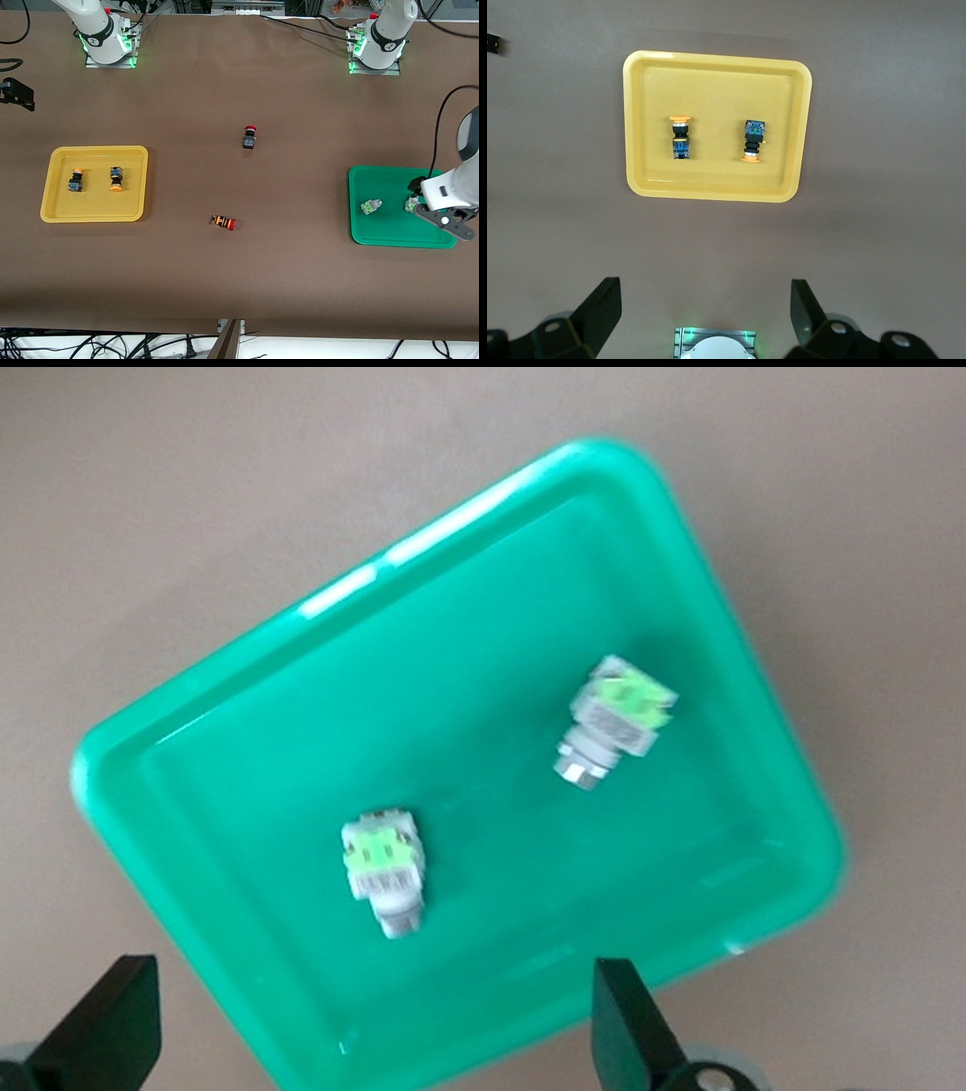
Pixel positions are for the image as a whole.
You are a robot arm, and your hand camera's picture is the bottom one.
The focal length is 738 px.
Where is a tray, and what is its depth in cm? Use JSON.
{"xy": [233, 784], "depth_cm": 40.4}
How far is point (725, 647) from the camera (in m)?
0.342
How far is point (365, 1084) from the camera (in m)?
0.415
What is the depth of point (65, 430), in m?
0.366
